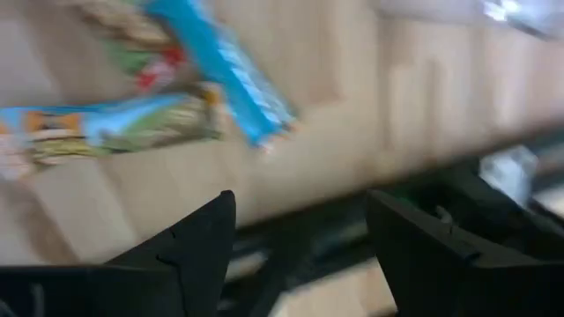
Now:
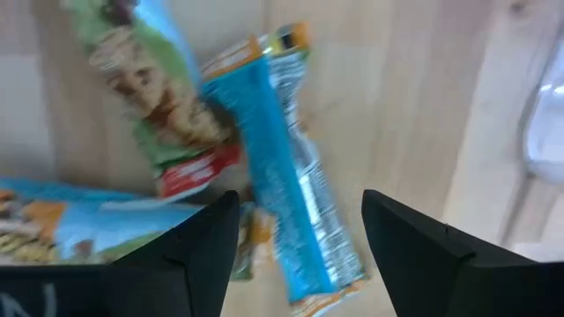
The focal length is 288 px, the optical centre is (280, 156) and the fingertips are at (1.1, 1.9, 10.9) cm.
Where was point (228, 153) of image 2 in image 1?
[177, 51]
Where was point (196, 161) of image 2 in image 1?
[157, 62]
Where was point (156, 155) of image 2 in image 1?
[128, 63]
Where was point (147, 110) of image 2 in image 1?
[112, 30]
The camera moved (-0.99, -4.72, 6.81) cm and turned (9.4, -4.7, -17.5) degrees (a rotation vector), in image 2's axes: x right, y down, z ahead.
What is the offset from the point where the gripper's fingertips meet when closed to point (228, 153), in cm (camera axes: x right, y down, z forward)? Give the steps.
In image 1: (177, 51)
Lens distortion: small
Corrected for the turn = (177, 51) rotated by (-9.4, 4.7, 17.5) degrees = (234, 82)
Parallax in y = 82 - 153 = -71 px
Pixels from centre = 82 - 156 = -74 px
Depth = (focal length × move down - pixels from centre × move ahead) / parallax = (288 × (-4.72) - (-74) × 6.81) / (-71) = (-1359.36 - (-503.94)) / (-71) = -855.42 / (-71) = 12.0 cm
Right of the camera = (x - centre x) × depth / focal length = (228 - 280) × 12.0 / 288 = -2.2 cm
Down from the camera = (y - centre y) × depth / focal length = (153 - 156) × 12.0 / 288 = -0.1 cm
From the fingertips = (right, down, depth) - fingertips = (-2.2, -0.1, 12.0) - (1.1, 1.9, 10.9) = (-3.3, -2.0, 1.1) cm
Would closing now pinch that exact spot? no
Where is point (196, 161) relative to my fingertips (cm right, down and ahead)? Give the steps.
In image 1: (157, 62)
Lens distortion: small
Corrected for the turn = (157, 62) rotated by (-9.4, 4.7, 17.5) degrees = (213, 87)
Parallax in y = 87 - 161 = -74 px
Pixels from centre = 87 - 156 = -69 px
Depth = (focal length × move down - pixels from centre × move ahead) / parallax = (288 × (-4.72) - (-69) × 6.81) / (-74) = (-1359.36 - (-469.89)) / (-74) = -889.47 / (-74) = 12.0 cm
Right of the camera = (x - centre x) × depth / focal length = (196 - 280) × 12.0 / 288 = -3.5 cm
Down from the camera = (y - centre y) × depth / focal length = (161 - 156) × 12.0 / 288 = 0.2 cm
From the fingertips = (right, down, depth) - fingertips = (-3.5, 0.2, 12.0) - (1.1, 1.9, 10.9) = (-4.6, -1.7, 1.1) cm
Would closing now pinch that exact spot? no
